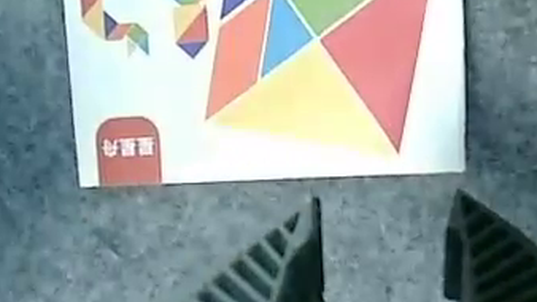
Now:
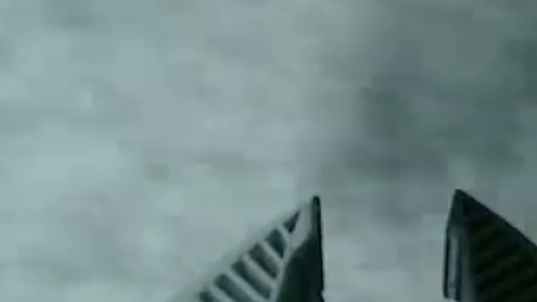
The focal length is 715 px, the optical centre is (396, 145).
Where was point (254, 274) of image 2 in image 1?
on the gripper
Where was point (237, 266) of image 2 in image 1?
on the gripper
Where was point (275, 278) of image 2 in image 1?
on the gripper
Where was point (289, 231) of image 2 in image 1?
on the gripper
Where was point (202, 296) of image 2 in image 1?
on the gripper
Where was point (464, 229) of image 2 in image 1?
on the gripper
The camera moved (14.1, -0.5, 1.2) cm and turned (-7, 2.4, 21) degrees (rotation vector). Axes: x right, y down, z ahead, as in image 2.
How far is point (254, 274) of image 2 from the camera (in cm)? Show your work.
In image 1: it moves with the camera, so can't triangulate
Depth by eye ≈ 10.5 cm
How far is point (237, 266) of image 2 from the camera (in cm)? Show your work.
In image 1: it moves with the camera, so can't triangulate
Depth by eye ≈ 10.7 cm
